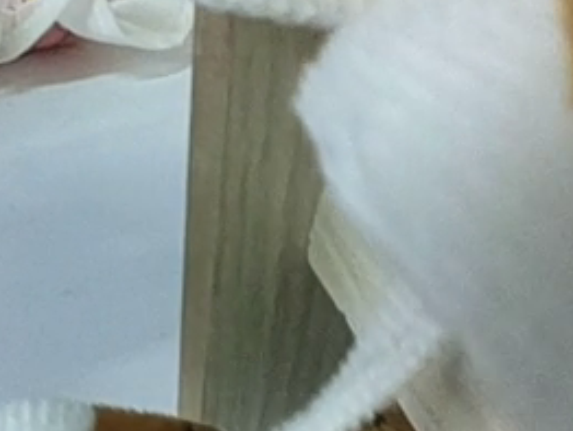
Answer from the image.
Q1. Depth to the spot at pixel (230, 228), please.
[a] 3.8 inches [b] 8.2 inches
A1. [a] 3.8 inches

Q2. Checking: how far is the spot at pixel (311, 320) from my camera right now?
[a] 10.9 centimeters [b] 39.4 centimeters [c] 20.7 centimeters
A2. [a] 10.9 centimeters

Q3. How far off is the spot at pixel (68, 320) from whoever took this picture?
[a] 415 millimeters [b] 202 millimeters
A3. [b] 202 millimeters

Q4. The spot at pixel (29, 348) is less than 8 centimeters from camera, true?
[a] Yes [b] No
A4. [b] No

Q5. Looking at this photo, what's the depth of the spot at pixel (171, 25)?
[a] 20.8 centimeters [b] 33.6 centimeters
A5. [b] 33.6 centimeters

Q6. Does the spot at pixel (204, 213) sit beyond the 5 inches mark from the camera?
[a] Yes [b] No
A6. [b] No

